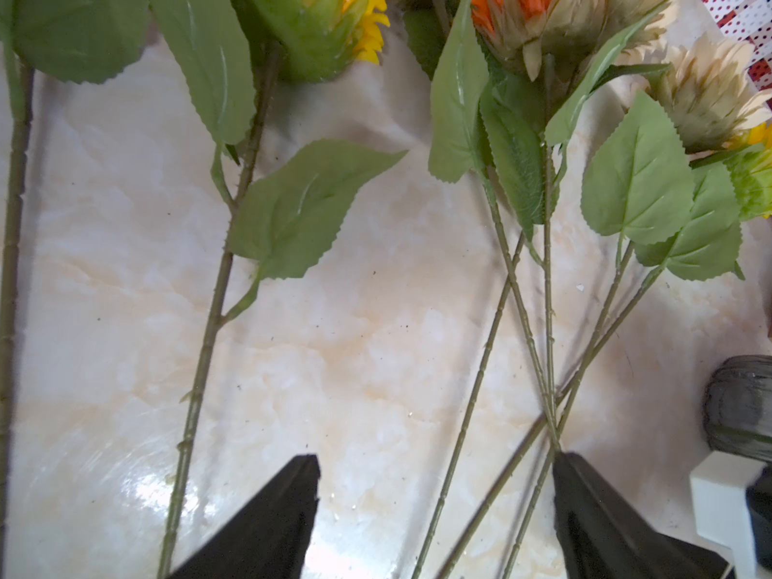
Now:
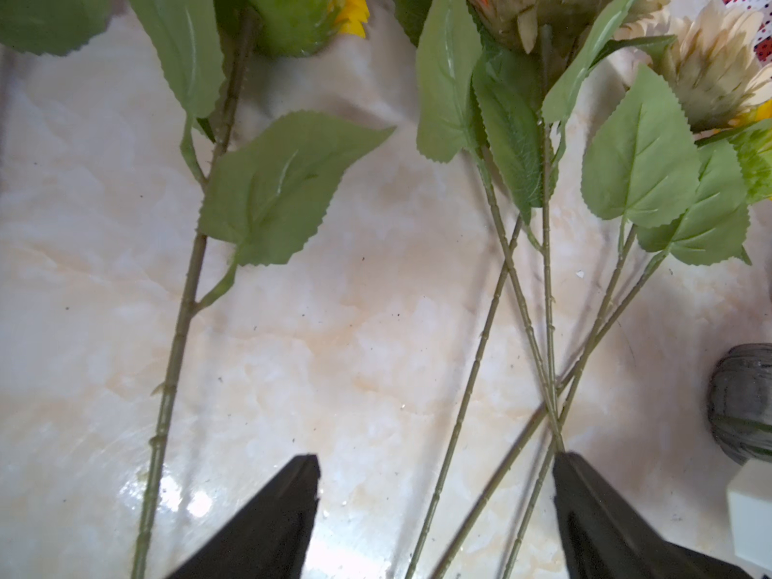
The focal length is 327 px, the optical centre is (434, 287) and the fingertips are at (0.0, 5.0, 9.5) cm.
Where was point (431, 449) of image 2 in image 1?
[437, 456]
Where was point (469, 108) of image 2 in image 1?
[476, 132]
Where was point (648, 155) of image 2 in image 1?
[644, 175]
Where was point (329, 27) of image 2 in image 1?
[347, 57]
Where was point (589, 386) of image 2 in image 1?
[588, 395]
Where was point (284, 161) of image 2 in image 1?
[305, 184]
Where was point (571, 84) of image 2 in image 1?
[573, 111]
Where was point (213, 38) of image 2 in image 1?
[247, 76]
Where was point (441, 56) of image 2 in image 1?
[452, 85]
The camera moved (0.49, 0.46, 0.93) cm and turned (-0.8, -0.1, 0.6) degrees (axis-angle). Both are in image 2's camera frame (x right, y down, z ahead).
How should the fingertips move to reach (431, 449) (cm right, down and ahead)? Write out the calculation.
Match in image 1: (437, 456)
Lens distortion: small
Without the rotation = (437, 456) rotated by (0.8, 0.1, -0.6) degrees = (439, 450)
Disparity in x = 439 − 431 = 8 px, too small to triangulate
Estimated depth ≈ 19.4 cm
Right of the camera ≈ -0.2 cm
Down from the camera ≈ 9.1 cm
From the fingertips = (right, down, depth) − fingertips = (-0.2, 9.1, 19.4) − (0.0, 5.0, 9.5) = (-0.2, 4.1, 9.9) cm
Is that point where the fingertips would close? no
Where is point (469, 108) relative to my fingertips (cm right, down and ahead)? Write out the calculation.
Match in image 1: (476, 132)
Lens distortion: small
Without the rotation = (476, 132) rotated by (0.8, 0.1, -0.6) degrees = (475, 126)
Disparity in y = 126 − 108 = 18 px
Pixels from centre = 126 − 287 = -161 px
Depth = (focal length × move down − pixels from centre × move ahead) ÷ disparity = (327 × 0.46 − (-161) × 0.93) ÷ 18 = (150.42 − (-149.73)) ÷ 18 = 300.15 ÷ 18 = 16.7 cm
Right of the camera ≈ 1.8 cm
Down from the camera ≈ -8.5 cm
From the fingertips = (right, down, depth) − fingertips = (1.8, -8.5, 16.7) − (0.0, 5.0, 9.5) = (1.8, -13.5, 7.2) cm
Is that point where the fingertips would close? no
